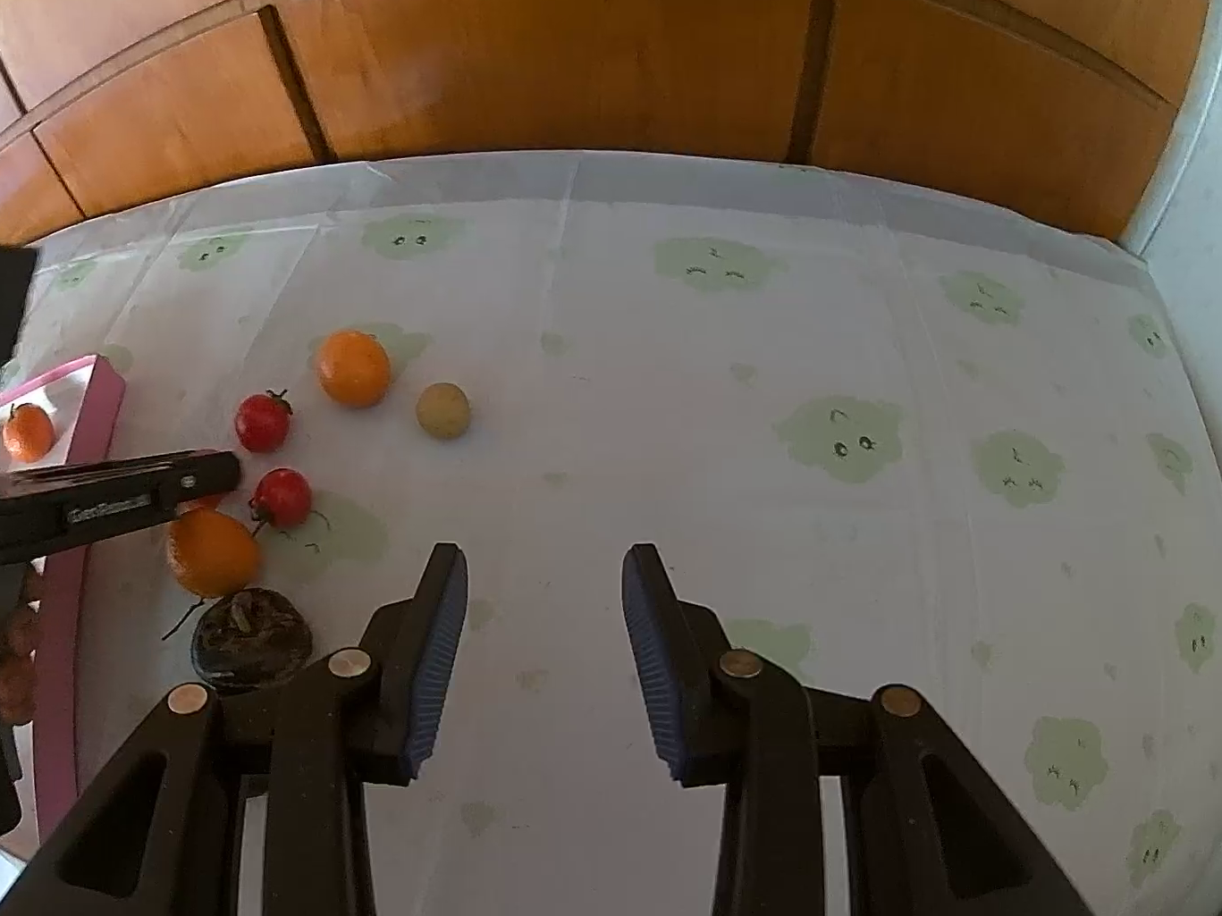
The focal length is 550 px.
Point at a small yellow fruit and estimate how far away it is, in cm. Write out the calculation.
Pixel: (443, 411)
Opposite edges: (443, 382), (443, 439)
Span in pixels = 439 - 382 = 57 px
Real span ≈ 2.4 cm
Distance from the camera = focal length * real span / span in pixels = 550 * 2.4 / 57 = 23.2 cm
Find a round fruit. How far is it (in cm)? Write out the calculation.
Pixel: (354, 366)
Opposite edges: (353, 331), (353, 407)
Span in pixels = 407 - 331 = 76 px
Real span ≈ 3.5 cm
Distance from the camera = focal length * real span / span in pixels = 550 * 3.5 / 76 = 25.3 cm
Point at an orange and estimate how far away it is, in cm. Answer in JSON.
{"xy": [214, 556], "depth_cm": 18.2}
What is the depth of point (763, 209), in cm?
30.6
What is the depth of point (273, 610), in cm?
18.2
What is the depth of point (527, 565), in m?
0.205
